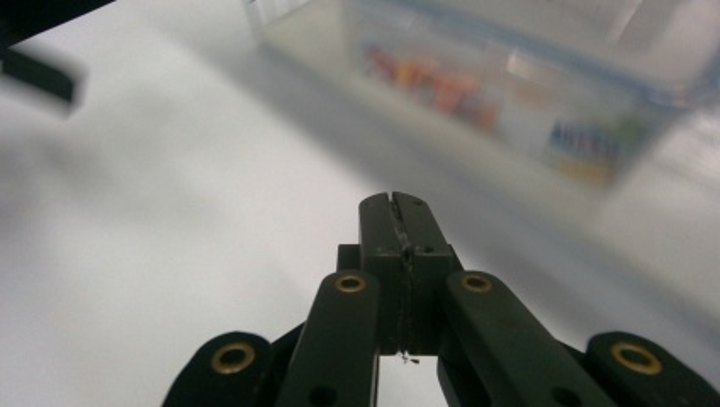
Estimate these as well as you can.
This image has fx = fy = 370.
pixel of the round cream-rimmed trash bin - Round cream-rimmed trash bin not found
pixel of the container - (544,94)
